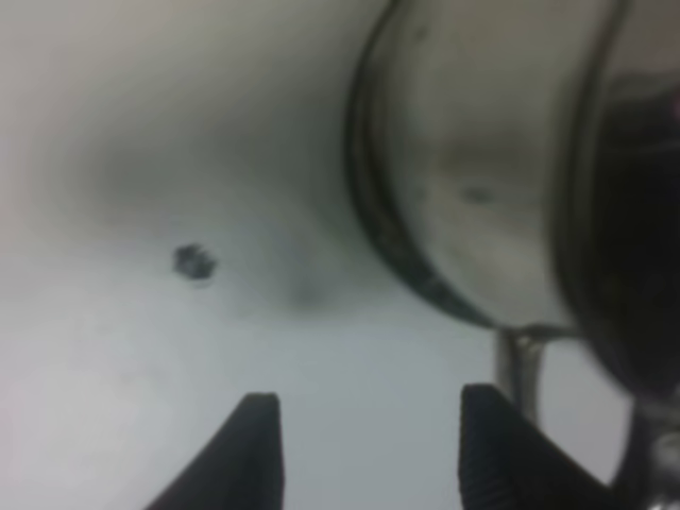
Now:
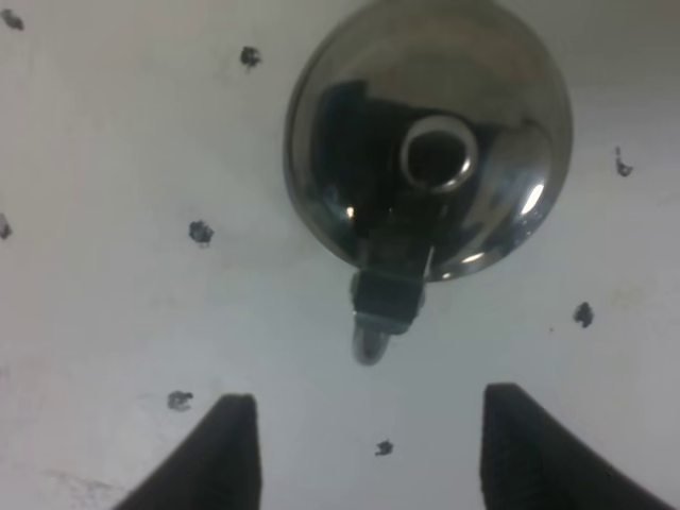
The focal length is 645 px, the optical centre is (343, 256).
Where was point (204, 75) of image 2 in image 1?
out of view
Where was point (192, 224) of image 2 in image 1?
[179, 251]
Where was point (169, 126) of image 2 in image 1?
[131, 82]
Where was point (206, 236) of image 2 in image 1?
[204, 269]
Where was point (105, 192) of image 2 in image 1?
[17, 203]
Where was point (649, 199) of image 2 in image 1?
out of view
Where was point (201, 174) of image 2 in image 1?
[192, 166]
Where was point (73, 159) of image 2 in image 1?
out of view
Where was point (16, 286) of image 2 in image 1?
out of view
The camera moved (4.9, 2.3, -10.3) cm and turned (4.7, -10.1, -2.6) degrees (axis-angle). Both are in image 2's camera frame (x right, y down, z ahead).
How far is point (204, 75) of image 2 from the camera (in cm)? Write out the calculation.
Match in image 1: out of view, so can't triangulate
Depth ≈ 25.1 cm
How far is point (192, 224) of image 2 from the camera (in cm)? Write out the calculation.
Match in image 1: (179, 251)
Lens distortion: small
Corrected for the turn = (179, 251) rotated by (-4.7, 10.1, 2.6) degrees = (295, 299)
Shift in x = 295 − 192 = 103 px
Pixels from centre = 295 − 343 = -48 px
Depth = (focal length × move right − pixels from centre × move ahead) / shift = (645 × 4.9 − (-48) × (-10.3)) / 103 = (3160.5 − 494.4) / 103 = 2666.1 / 103 = 25.9 cm
